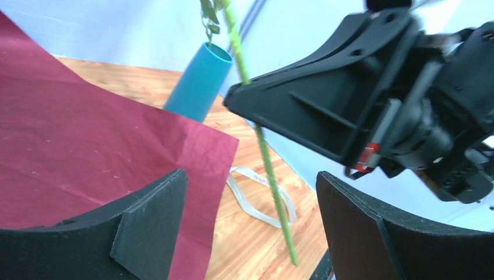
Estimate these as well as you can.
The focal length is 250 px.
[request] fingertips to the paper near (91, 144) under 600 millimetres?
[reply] Yes
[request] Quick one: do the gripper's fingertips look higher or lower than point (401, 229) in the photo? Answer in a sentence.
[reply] The gripper's fingertips are higher in the photo.
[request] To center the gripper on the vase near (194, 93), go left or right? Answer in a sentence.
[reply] To grasp the vase near (194, 93), the jaws have to slide left.
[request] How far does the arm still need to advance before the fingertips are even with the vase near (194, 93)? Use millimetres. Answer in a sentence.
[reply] Measured along the approach axis, the fingertips are short of the vase near (194, 93) by 329 millimetres.
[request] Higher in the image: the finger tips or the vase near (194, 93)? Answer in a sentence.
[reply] In the image, the vase near (194, 93) appears higher than the finger tips.
